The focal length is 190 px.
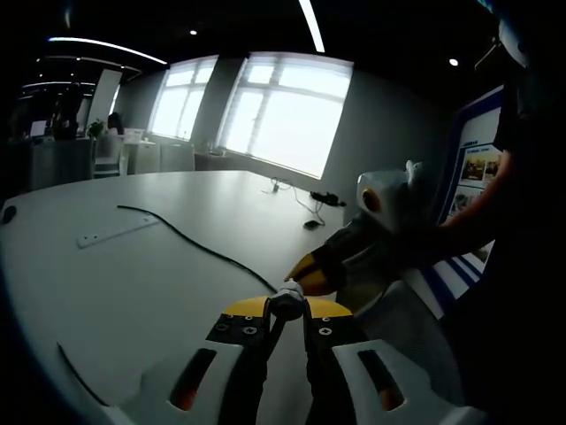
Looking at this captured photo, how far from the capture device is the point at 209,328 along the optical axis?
0.26 meters

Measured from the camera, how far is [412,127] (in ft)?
5.91

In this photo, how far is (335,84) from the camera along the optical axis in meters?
2.09

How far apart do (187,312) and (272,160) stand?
8.288 feet

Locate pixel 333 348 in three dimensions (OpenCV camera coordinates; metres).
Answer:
(0.020, 0.056, 0.061)

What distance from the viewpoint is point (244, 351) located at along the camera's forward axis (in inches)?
2.38

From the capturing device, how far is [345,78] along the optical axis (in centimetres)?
202.2

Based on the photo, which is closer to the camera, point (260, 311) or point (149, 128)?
point (260, 311)

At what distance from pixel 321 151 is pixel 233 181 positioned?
139.4cm

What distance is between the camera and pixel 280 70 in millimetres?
2302

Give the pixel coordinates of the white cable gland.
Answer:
(292, 288)

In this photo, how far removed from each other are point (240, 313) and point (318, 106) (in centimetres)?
268.4

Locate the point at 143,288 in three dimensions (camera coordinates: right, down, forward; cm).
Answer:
(-28.0, 14.5, 26.7)

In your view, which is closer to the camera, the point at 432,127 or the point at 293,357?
the point at 293,357

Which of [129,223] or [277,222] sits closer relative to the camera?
[129,223]

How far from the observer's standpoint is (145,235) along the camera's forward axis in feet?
1.37

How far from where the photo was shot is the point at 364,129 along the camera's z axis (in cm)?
203.7

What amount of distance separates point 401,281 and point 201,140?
3.45m
